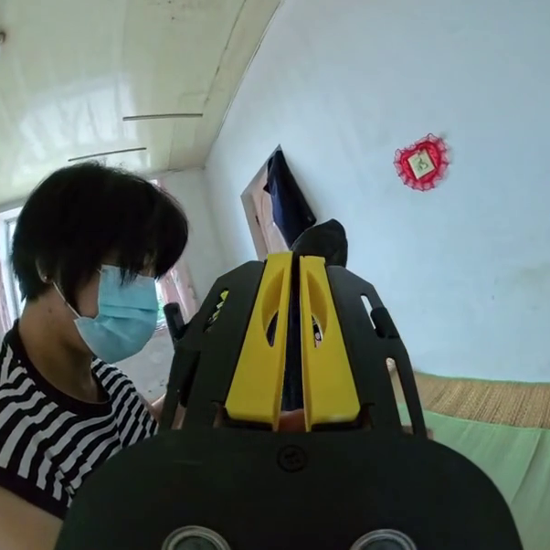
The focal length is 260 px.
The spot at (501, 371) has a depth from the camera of 36.5 in.
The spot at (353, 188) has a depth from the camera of 58.7 in.
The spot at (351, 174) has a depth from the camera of 57.5 in.
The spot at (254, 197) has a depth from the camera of 108.9 in.
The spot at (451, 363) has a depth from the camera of 47.0 in.
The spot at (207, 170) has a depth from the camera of 142.8 in.
